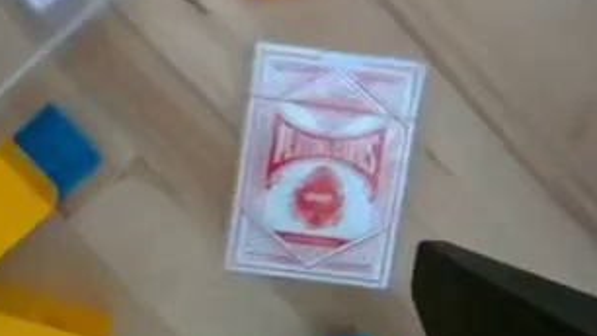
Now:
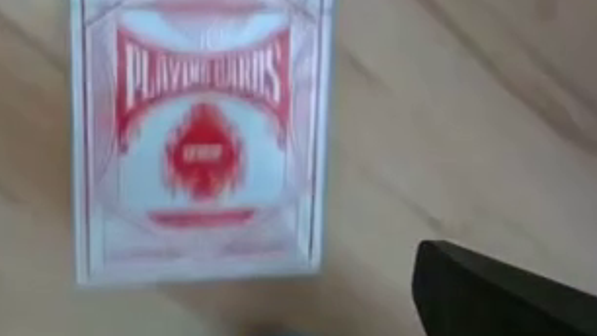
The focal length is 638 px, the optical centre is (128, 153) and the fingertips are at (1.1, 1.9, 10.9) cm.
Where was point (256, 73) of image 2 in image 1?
[360, 152]
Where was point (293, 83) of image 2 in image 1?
[384, 162]
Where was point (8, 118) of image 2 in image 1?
[194, 158]
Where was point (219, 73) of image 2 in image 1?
[336, 149]
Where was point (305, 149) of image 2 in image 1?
[386, 206]
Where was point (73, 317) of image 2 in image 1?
[213, 292]
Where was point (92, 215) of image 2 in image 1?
[242, 225]
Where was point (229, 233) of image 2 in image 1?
[328, 253]
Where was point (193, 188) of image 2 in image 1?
[308, 219]
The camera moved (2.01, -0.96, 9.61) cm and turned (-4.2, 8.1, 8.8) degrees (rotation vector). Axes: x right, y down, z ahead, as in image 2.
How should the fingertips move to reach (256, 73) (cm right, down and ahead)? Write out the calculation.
In image 1: (360, 152)
Lens distortion: small
Corrected for the turn = (360, 152) rotated by (4.2, -8.1, -8.8) degrees = (257, 79)
Parallax in y = 79 - 73 = 6 px, too small to triangulate
Estimated depth ≈ 15.5 cm
Right of the camera = (x - centre x) * depth / focal length = (256 - 128) * 15.5 / 638 = 3.1 cm
Down from the camera = (y - centre y) * depth / focal length = (73 - 153) * 15.5 / 638 = -1.9 cm
From the fingertips = (right, down, depth) - fingertips = (3.1, -1.9, 15.5) - (1.1, 1.9, 10.9) = (2.0, -3.8, 4.6) cm
Is that point where the fingertips would close? no
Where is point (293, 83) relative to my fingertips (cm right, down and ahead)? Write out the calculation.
In image 1: (384, 162)
Lens distortion: small, but the shift is too small to rely on once the turn is undone
Estimated depth ≈ 15.7 cm
Right of the camera = (x - centre x) * depth / focal length = (293 - 128) * 15.7 / 638 = 4.1 cm
Down from the camera = (y - centre y) * depth / focal length = (83 - 153) * 15.7 / 638 = -1.7 cm
From the fingertips = (right, down, depth) - fingertips = (4.1, -1.7, 15.7) - (1.1, 1.9, 10.9) = (3.0, -3.6, 4.8) cm
Is that point where the fingertips would close? no
